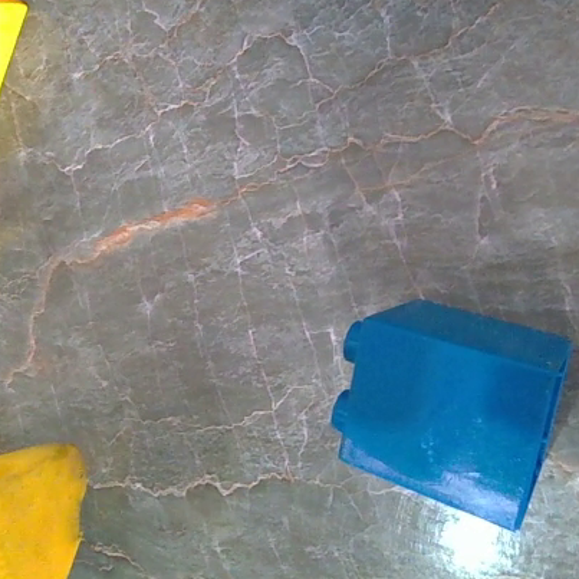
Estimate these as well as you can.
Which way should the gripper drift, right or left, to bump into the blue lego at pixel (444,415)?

right

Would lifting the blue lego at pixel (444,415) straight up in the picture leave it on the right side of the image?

yes

